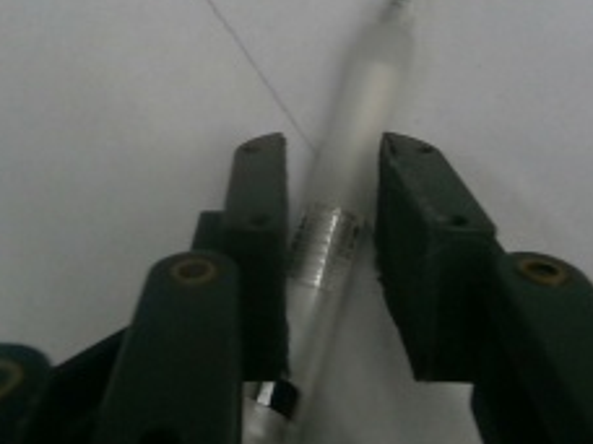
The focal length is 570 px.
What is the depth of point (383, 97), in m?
0.12
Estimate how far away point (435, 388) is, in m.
0.10
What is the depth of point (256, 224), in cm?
7.5
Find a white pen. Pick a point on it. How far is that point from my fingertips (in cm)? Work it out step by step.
Where the fingertips would meet: pixel (327, 182), depth ≈ 11.2 cm
White pen: pixel (342, 177), depth ≈ 11.4 cm
Ahead = object depth - fingertip depth = 11.4 - 11.2 = 0.2 cm
Right of the fingertips ≈ 0.3 cm
Down from the fingertips ≈ -0.1 cm
Distance = sqrt(ahead^2 + right^2 + down^2) = sqrt(0.2^2 + 0.3^2 + (-0.1)^2) = 0.4 cm
